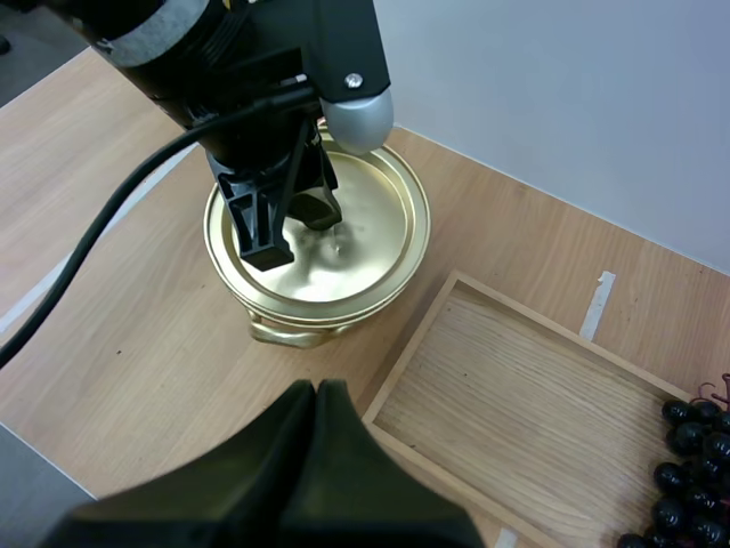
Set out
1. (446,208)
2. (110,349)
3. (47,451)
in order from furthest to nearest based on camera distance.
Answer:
(446,208) > (110,349) > (47,451)

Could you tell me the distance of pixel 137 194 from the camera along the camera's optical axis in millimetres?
451

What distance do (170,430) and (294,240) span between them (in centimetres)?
18.0

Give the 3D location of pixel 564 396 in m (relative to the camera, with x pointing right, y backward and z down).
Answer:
(0.160, -0.358, 0.096)

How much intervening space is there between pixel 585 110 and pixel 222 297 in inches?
14.00

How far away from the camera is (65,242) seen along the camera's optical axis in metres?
0.422

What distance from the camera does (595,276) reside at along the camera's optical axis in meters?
0.420

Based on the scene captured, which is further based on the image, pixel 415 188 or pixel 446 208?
pixel 446 208

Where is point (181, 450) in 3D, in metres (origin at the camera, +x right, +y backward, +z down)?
(-0.144, -0.339, 0.133)

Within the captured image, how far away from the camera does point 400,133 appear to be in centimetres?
50.0

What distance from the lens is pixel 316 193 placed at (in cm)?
26.9

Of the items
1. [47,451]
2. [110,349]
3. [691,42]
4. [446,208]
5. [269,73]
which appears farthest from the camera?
[446,208]

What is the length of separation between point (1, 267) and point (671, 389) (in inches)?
23.33

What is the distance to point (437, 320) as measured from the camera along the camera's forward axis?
15.22 inches

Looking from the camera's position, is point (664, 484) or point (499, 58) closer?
point (664, 484)

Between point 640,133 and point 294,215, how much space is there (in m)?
0.293

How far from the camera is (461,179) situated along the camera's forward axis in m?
0.471

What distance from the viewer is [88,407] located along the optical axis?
1.156 ft

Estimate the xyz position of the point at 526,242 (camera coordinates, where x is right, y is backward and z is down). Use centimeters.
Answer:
(15.7, -43.7, -3.6)

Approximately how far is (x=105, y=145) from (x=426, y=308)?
15.34 inches

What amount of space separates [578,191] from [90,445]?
0.490m

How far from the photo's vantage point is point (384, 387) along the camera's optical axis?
0.343 metres

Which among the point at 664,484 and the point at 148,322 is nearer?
the point at 664,484
